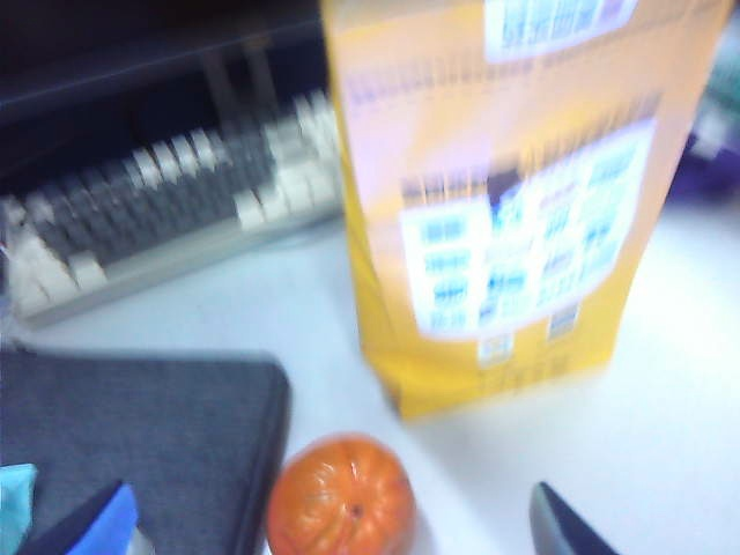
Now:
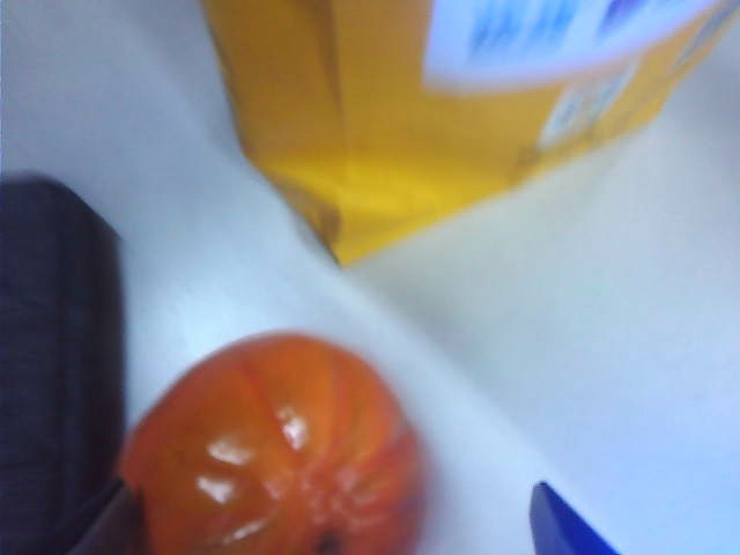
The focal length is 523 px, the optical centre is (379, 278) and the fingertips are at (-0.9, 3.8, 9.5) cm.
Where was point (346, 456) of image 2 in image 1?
[373, 481]
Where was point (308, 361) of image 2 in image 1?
[366, 444]
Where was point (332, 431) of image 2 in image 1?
[369, 470]
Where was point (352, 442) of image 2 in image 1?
[376, 476]
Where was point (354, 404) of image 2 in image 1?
[380, 462]
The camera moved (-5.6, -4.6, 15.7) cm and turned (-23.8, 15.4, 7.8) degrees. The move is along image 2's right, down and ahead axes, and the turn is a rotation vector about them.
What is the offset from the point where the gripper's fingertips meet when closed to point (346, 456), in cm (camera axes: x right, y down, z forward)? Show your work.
In image 1: (373, 481)
Lens distortion: small
With the camera's turn undone = (373, 481) rotated by (23.8, -15.4, -7.8) degrees = (245, 265)
Parallax in y = 265 - 456 = -191 px
Pixels from centre = 265 - 278 = -13 px
Depth = (focal length * move down - pixels from centre * move ahead) / parallax = (523 * (-4.6) - (-13) * 15.7) / (-191) = (-2405.8 - (-204.1)) / (-191) = -2201.7 / (-191) = 11.5 cm
Right of the camera = (x - centre x) * depth / focal length = (346 - 379) * 11.5 / 523 = -0.7 cm
Down from the camera = (y - centre y) * depth / focal length = (456 - 278) * 11.5 / 523 = 3.9 cm
Offset = (right, down, depth) - fingertips = (-0.7, 3.9, 11.5) - (-0.9, 3.8, 9.5) = (0.2, 0.1, 2.0) cm
Is that point where the fingertips would close? no
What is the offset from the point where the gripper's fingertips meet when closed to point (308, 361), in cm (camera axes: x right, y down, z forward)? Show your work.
In image 1: (366, 444)
Lens distortion: small
With the camera's turn undone = (366, 444) rotated by (23.8, -15.4, -7.8) degrees = (231, 233)
Parallax in y = 233 - 361 = -128 px
Pixels from centre = 233 - 278 = -45 px
Depth = (focal length * move down - pixels from centre * move ahead) / parallax = (523 * (-4.6) - (-45) * 15.7) / (-128) = (-2405.8 - (-706.5)) / (-128) = -1699.3 / (-128) = 13.3 cm
Right of the camera = (x - centre x) * depth / focal length = (308 - 379) * 13.3 / 523 = -1.8 cm
Down from the camera = (y - centre y) * depth / focal length = (361 - 278) * 13.3 / 523 = 2.1 cm
Offset = (right, down, depth) - fingertips = (-1.8, 2.1, 13.3) - (-0.9, 3.8, 9.5) = (-0.9, -1.7, 3.8) cm
Is that point where the fingertips would close? no
